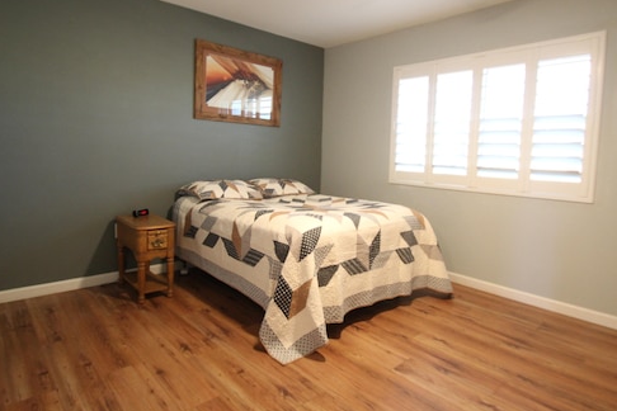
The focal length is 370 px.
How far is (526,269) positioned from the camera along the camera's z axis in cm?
286

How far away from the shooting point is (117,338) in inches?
91.8

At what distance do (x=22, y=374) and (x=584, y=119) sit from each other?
143 inches

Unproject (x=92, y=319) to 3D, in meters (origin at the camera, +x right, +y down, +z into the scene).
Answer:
(-1.39, 0.73, 2.58)

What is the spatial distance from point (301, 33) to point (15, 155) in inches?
107

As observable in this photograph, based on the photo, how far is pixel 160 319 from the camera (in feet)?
8.51

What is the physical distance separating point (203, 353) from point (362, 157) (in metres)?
2.61

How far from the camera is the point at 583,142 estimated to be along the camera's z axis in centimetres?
246

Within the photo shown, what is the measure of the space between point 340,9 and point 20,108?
8.35 feet

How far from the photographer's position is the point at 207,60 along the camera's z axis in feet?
11.5

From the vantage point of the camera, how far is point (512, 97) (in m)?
2.78

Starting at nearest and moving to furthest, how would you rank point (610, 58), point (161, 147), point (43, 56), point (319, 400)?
1. point (319, 400)
2. point (610, 58)
3. point (43, 56)
4. point (161, 147)

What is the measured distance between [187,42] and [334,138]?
1.87m

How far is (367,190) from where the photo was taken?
4.05 metres

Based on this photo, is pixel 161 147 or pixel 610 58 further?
pixel 161 147

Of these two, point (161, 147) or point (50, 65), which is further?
point (161, 147)

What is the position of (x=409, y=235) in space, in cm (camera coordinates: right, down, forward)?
(76, 22, 274)

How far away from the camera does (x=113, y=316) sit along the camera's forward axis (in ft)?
8.59

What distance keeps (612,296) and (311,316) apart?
6.89ft

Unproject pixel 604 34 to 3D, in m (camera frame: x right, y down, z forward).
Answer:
(2.01, -1.15, 2.32)

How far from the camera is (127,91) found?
3131 mm

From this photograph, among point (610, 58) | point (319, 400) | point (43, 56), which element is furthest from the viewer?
point (43, 56)
